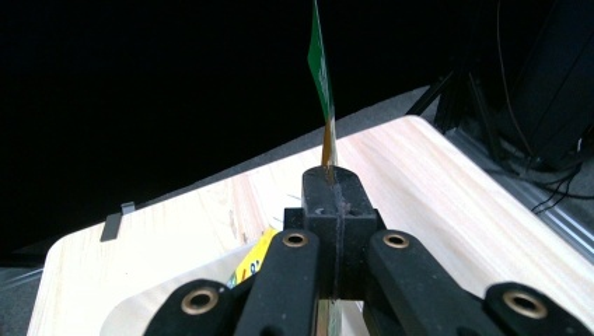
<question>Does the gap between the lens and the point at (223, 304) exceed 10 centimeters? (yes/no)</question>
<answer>No.</answer>
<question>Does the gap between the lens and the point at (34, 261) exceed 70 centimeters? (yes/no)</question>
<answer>Yes.</answer>
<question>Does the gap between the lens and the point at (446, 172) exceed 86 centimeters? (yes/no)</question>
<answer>No.</answer>
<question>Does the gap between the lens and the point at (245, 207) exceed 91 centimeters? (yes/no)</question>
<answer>No.</answer>
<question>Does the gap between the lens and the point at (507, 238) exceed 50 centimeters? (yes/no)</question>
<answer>No.</answer>
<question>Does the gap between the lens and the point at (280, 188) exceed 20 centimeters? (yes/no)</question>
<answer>Yes.</answer>
